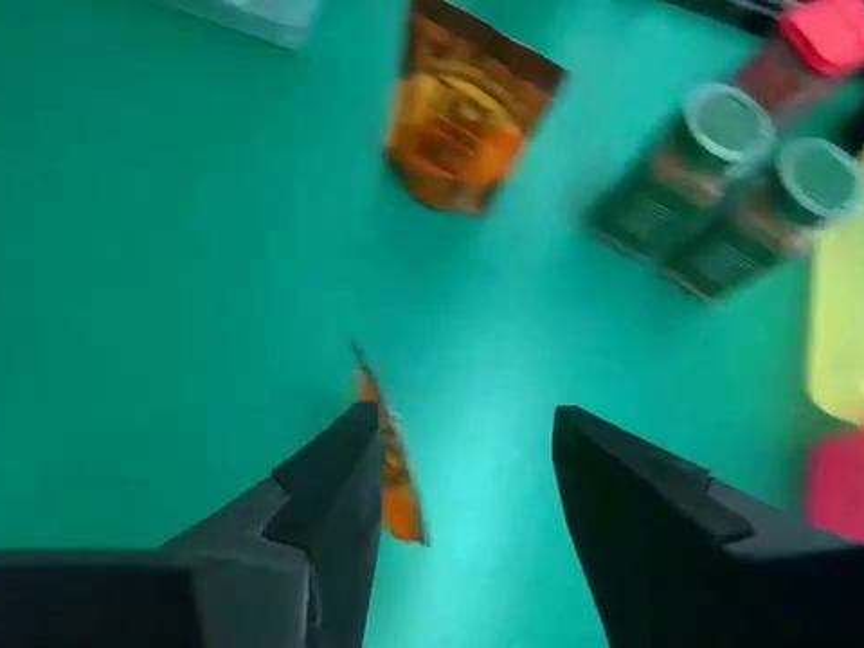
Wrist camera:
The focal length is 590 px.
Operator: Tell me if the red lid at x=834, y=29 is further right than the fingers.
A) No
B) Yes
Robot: B
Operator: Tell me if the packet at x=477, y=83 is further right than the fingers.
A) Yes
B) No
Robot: A
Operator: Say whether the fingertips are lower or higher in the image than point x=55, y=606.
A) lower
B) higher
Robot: B
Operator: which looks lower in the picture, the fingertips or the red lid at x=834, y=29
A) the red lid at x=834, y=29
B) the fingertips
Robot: B
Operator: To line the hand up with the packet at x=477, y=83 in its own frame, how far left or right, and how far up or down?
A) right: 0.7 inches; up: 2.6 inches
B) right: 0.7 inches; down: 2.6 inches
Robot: A
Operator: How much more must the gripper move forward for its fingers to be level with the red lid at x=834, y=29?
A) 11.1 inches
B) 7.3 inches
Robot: A
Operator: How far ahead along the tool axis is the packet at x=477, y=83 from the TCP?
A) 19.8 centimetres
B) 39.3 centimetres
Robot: A
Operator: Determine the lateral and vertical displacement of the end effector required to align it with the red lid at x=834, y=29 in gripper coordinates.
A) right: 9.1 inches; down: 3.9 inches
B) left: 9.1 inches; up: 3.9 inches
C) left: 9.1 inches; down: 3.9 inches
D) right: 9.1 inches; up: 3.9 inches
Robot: D
